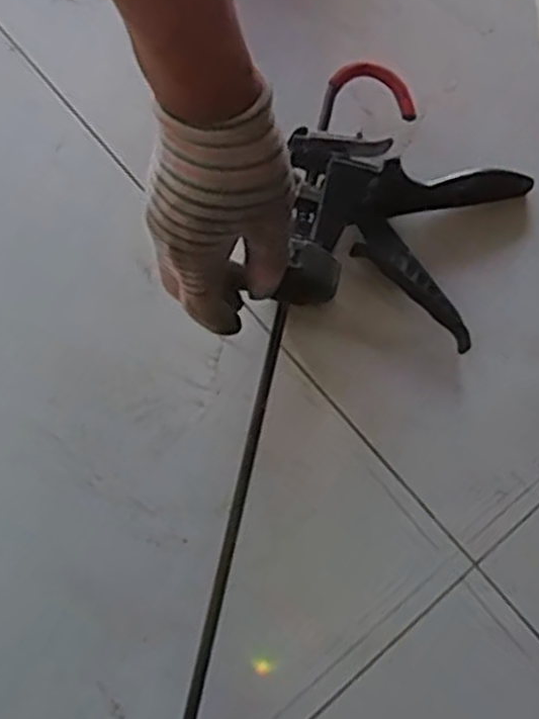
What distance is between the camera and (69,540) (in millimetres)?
521

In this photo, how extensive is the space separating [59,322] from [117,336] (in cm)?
4.4

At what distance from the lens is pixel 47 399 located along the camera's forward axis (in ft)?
1.814

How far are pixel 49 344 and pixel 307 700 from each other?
11.65 inches

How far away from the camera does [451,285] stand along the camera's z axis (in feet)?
1.840

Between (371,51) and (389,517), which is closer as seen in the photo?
(389,517)

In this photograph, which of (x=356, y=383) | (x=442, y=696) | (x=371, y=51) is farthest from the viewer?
(x=371, y=51)

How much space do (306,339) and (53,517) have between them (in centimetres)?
20.7

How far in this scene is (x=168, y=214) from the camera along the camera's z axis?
42.3 centimetres

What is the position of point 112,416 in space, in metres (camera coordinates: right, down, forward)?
(-0.107, 0.039, 0.546)

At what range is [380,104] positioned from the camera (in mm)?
604

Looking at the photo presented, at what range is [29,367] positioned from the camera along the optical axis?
0.560 m

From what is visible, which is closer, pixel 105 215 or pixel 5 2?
pixel 105 215

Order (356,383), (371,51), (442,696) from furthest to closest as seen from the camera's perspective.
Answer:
(371,51), (356,383), (442,696)

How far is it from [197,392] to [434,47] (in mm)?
344

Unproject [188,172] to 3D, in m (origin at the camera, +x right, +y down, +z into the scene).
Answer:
(-0.041, -0.096, 0.404)

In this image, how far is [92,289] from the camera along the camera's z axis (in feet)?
1.879

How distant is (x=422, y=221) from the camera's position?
1.863ft

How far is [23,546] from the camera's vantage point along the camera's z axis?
522mm

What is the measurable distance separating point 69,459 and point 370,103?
0.348 meters

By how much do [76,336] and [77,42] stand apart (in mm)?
242

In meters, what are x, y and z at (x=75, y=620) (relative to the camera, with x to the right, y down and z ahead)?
(-0.123, 0.166, 0.506)

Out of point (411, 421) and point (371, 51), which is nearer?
point (411, 421)
